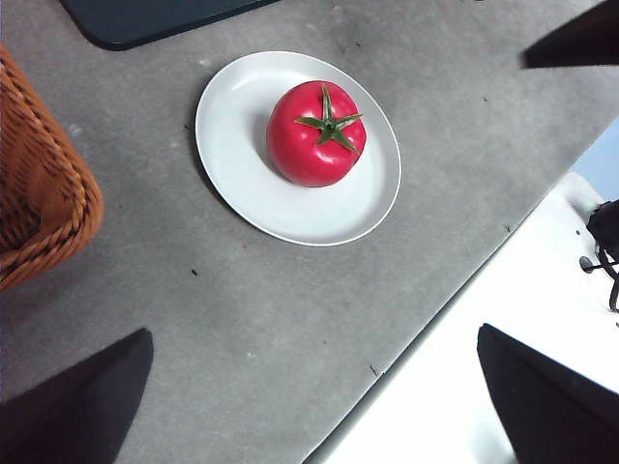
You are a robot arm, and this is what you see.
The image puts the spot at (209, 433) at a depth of 29 centimeters.
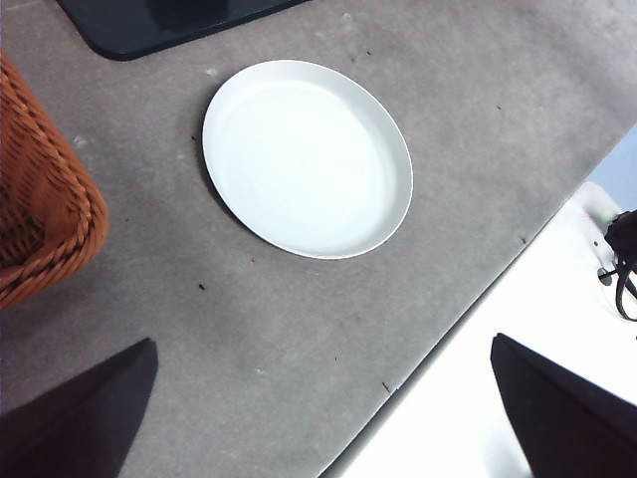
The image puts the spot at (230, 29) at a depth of 42 centimeters.
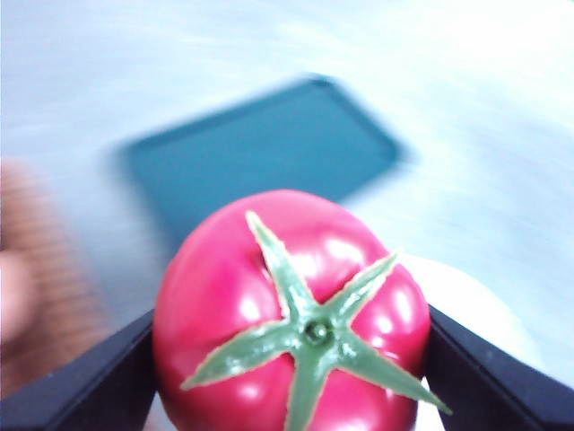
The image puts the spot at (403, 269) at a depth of 12 centimeters.
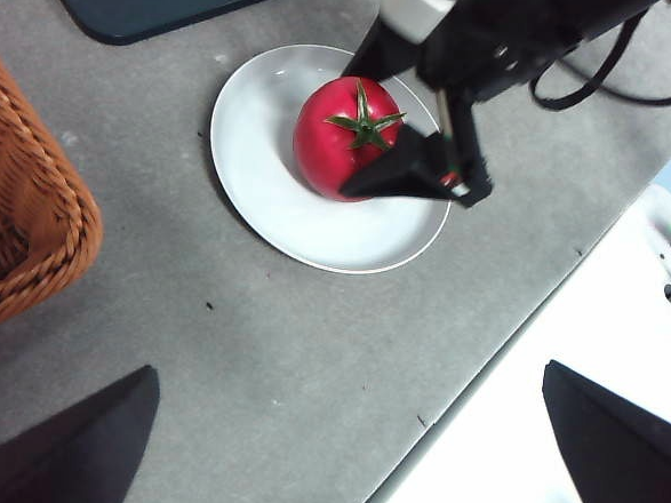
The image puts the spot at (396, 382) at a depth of 35 centimeters.
